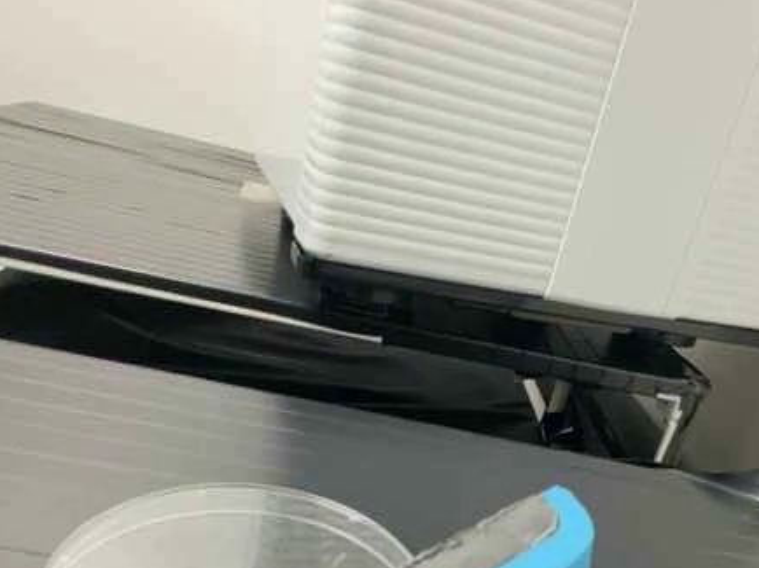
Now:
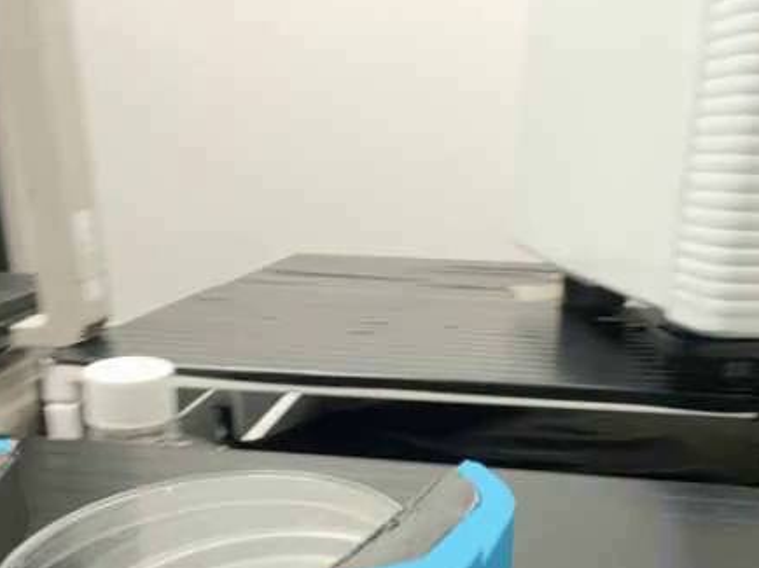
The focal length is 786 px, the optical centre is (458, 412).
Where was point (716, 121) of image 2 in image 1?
[334, 47]
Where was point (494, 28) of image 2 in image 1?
out of view
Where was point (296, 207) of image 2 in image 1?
[53, 53]
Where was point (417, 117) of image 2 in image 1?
out of view
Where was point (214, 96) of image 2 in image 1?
out of view
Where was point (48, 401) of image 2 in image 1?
out of view
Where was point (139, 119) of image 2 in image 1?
out of view
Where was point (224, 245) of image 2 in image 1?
out of view
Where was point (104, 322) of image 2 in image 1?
out of view
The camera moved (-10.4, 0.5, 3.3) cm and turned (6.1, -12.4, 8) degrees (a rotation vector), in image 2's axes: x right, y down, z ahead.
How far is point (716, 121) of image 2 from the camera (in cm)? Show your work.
In image 1: (334, 47)
Lens distortion: small
Corrected for the turn = (334, 47) rotated by (-6.1, 12.4, -8) degrees = (465, 157)
Parallax in x = 465 − 716 = -251 px
Pixels from centre = 465 − 458 = 7 px
Depth = (focal length × move right − pixels from centre × move ahead) / parallax = (786 × (-10.4) − 7 × 3.3) / (-251) = (-8174.4 − 23.1) / (-251) = -8197.5 / (-251) = 32.7 cm
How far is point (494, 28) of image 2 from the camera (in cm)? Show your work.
In image 1: out of view, so can't triangulate
Depth by eye ≈ 97.8 cm
